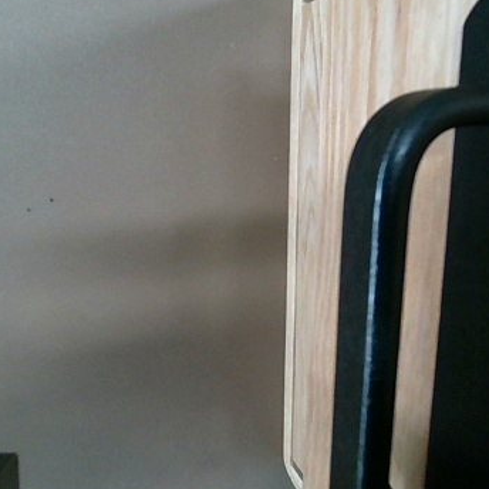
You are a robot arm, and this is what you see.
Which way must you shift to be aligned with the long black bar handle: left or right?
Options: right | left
right
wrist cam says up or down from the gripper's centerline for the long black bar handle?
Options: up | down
up
